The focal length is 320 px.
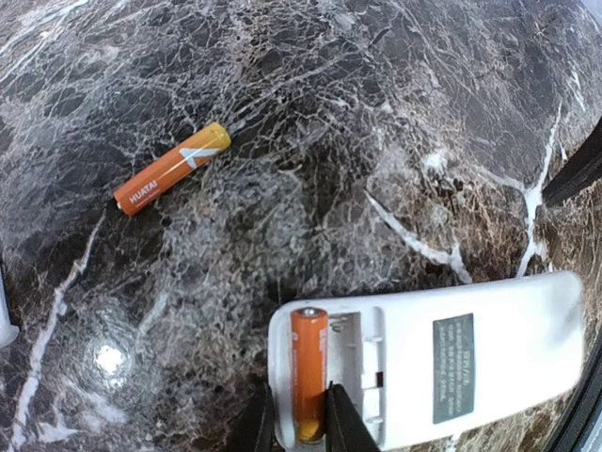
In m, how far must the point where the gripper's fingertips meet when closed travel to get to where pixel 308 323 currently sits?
0.033

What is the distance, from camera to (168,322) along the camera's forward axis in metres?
0.099

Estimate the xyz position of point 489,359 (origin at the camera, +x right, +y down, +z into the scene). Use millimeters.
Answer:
(68, 46, 91)

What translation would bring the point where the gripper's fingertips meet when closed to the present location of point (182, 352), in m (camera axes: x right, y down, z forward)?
(-0.039, -0.012, 0.005)

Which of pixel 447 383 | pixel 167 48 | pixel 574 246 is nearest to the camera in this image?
pixel 447 383

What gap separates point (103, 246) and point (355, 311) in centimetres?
8.6

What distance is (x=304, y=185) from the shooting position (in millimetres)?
115

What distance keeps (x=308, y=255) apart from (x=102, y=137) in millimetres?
89

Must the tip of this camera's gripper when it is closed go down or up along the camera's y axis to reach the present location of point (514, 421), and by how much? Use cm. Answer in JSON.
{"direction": "down", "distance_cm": 4.4}

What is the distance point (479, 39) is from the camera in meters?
0.153

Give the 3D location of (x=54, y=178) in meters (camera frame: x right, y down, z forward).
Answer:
(-0.090, -0.018, 0.098)

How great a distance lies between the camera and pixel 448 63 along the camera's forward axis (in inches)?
5.58

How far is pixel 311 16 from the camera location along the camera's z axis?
0.428 ft

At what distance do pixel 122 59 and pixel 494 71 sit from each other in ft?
0.642

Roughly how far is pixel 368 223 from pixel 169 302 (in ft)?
0.248

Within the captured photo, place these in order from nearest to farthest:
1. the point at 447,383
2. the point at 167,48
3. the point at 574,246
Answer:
the point at 447,383 < the point at 167,48 < the point at 574,246

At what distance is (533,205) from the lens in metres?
0.137

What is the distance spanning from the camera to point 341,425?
0.067 m

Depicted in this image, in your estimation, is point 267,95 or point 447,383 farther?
point 267,95

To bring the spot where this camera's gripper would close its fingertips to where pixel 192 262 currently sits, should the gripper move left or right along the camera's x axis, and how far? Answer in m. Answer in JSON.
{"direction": "left", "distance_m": 0.036}

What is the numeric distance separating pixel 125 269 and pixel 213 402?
0.178 ft

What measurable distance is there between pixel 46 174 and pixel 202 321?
82mm

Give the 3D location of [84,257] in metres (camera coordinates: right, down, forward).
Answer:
(-0.073, 0.011, 0.096)

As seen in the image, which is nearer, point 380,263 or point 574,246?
point 380,263

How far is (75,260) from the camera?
9.6 centimetres

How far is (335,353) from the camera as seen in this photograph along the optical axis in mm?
94
